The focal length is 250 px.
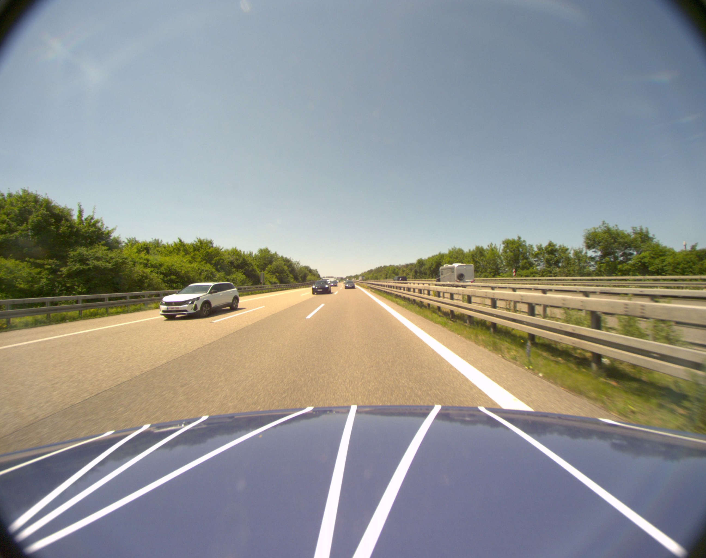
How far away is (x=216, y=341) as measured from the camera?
720cm

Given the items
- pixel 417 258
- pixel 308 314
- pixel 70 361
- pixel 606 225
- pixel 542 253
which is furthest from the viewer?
pixel 417 258

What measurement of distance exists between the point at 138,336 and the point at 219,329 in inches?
95.9

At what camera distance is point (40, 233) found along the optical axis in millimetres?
15325

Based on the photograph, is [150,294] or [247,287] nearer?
[150,294]

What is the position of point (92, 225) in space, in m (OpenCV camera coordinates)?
(-20.86, -4.50, 19.72)

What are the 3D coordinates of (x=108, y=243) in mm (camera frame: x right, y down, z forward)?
(-20360, -3151, 20515)

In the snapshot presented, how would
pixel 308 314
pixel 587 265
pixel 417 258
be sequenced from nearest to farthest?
pixel 308 314 < pixel 587 265 < pixel 417 258

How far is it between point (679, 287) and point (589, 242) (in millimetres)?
8639

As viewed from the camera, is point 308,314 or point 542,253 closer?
point 308,314

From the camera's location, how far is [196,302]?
36.9 ft

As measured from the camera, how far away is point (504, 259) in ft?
133

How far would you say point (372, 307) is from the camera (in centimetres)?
1417

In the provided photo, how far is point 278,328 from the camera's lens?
8.76 m

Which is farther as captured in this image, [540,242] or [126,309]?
[540,242]

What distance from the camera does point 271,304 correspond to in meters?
17.8

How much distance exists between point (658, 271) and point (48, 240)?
1729 inches

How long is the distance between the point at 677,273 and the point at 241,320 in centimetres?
3062

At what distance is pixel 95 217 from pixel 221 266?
15.0m

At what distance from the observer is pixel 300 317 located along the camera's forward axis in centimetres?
1111

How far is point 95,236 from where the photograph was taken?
1949 cm

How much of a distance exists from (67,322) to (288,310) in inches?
400

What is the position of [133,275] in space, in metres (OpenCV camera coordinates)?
(-17.42, -0.50, 19.57)
